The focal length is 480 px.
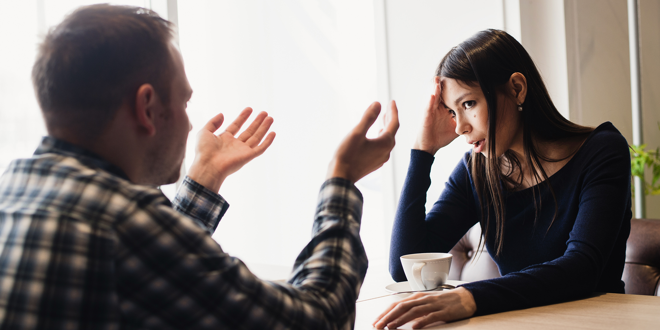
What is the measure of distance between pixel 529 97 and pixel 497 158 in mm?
195

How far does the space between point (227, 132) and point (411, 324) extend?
0.54 metres

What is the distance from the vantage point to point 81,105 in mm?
561

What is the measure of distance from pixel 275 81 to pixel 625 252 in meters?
2.23

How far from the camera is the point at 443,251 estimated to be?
1441 millimetres

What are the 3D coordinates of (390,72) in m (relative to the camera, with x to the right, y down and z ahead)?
(0.35, -0.54, 2.78)

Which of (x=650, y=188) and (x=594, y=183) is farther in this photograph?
(x=650, y=188)

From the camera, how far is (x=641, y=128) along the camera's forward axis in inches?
114

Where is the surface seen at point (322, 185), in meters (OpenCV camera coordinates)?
(-0.01, 0.03, 0.70)

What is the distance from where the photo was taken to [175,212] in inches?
21.1

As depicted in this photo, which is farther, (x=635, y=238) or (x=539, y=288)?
(x=635, y=238)

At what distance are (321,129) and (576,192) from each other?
1962 millimetres

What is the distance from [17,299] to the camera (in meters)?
0.46

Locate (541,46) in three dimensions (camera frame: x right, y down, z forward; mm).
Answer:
(1002, -561, 2270)

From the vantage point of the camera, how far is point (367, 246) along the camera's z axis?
3.15 metres

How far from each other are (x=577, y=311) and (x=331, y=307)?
0.53 meters

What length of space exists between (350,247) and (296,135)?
8.10 feet

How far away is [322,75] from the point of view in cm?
307

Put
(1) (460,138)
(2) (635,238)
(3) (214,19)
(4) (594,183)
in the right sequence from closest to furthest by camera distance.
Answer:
1. (4) (594,183)
2. (2) (635,238)
3. (1) (460,138)
4. (3) (214,19)

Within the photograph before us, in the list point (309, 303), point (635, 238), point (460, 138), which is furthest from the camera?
point (460, 138)

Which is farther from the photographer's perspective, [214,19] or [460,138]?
[214,19]

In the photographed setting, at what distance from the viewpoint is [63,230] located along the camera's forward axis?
47 cm

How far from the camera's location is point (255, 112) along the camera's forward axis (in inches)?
122
